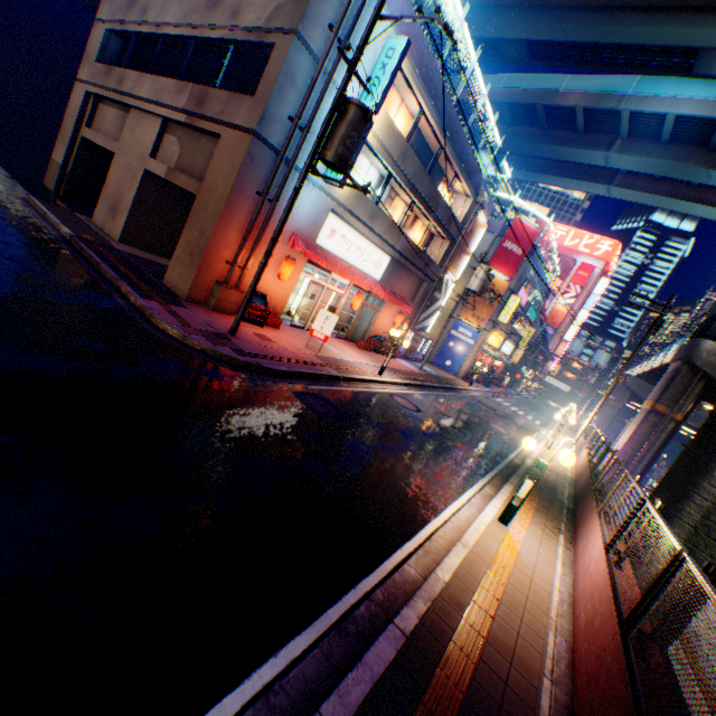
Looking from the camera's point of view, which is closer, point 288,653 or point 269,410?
point 288,653

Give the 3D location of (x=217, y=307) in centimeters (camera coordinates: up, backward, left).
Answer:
(179, -1258, 493)

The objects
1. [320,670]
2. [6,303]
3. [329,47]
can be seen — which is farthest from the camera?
[329,47]

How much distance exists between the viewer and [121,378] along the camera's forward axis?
631 centimetres

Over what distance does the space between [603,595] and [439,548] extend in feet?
7.81

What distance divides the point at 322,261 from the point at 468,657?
42.8ft

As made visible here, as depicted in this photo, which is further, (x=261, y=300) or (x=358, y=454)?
(x=261, y=300)

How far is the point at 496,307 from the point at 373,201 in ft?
56.5

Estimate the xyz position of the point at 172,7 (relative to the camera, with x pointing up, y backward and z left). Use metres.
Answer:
(14.15, -14.45, 7.47)

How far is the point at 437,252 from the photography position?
24.2m

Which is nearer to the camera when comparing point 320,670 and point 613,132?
point 320,670

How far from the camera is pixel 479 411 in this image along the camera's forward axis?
872 inches

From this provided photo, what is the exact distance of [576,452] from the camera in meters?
22.2

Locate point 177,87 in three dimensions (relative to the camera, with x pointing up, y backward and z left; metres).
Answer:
(10.30, -13.65, 6.89)

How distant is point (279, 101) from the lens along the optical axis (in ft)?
36.4

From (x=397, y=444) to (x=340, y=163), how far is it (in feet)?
25.2

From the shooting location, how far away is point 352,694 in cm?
314

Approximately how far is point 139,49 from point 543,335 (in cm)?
6244

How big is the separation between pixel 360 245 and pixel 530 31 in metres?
22.5

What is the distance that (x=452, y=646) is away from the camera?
13.6 ft

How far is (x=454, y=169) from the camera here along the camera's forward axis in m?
20.4

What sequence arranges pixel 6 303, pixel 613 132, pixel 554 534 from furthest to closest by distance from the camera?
pixel 613 132
pixel 554 534
pixel 6 303

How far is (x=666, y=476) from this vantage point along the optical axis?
37.9 feet
